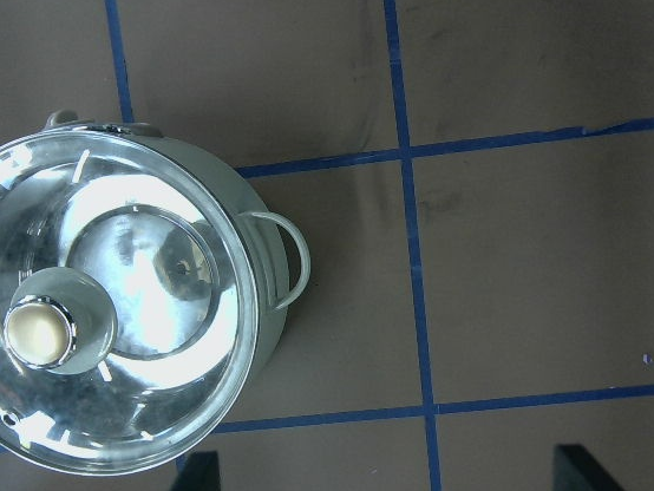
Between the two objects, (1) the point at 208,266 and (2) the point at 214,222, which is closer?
(2) the point at 214,222

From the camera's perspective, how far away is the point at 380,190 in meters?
0.478

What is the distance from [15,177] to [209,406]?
0.207 metres

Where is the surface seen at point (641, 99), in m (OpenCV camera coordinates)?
(0.264, -0.123, 0.450)

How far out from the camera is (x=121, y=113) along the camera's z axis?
490 mm

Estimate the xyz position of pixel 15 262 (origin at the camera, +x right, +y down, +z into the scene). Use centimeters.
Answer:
(-24.0, 1.3, 42.8)

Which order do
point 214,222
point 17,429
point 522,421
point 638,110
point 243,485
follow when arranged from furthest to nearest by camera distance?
point 243,485 → point 522,421 → point 638,110 → point 17,429 → point 214,222

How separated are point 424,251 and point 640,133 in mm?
207

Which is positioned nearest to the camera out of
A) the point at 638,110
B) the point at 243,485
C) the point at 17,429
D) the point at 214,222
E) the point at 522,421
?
the point at 214,222

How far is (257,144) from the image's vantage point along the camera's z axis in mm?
482

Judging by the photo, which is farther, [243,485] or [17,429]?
[243,485]

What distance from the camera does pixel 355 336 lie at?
1.627ft

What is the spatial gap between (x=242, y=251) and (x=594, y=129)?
315 mm

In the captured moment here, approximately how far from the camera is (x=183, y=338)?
1.421ft

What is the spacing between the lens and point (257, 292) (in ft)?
1.212

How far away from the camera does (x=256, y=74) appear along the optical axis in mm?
476

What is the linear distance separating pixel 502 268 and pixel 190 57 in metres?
0.329

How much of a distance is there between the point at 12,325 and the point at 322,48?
31.6 cm

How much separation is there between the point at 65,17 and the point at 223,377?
34.5 centimetres

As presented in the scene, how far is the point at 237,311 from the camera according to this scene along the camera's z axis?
37.6 cm

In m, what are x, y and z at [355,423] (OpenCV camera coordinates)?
(0.027, 0.166, 0.506)

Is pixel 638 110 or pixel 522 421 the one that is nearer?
pixel 638 110

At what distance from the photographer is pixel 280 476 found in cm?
51.9
